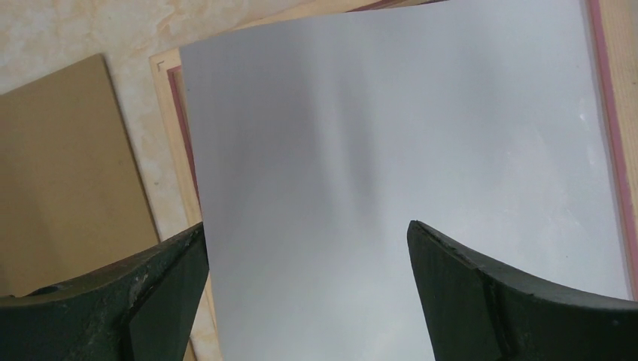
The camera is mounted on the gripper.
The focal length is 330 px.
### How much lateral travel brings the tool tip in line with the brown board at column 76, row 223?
9.5 in to the left

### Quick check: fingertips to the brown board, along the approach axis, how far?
Roughly 3.9 in

